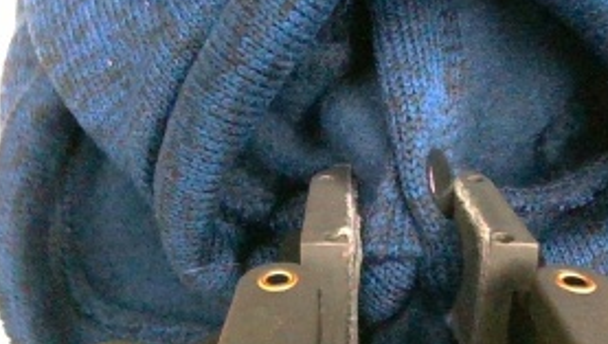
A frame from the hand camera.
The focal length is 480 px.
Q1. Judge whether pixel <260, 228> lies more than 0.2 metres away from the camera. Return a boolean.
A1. False

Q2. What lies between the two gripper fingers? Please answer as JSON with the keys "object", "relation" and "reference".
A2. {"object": "fold of blue fabric", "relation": "between", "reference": "two gripper fingers"}

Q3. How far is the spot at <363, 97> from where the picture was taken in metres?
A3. 0.10 metres.

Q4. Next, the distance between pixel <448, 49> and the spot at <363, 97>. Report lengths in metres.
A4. 0.02 metres.

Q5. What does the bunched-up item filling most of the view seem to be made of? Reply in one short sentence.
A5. It seems to be made of a knitted fabric.

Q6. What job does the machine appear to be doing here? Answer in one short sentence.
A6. The gripper appears to be reaching in to grasp a fold of blue cloth.

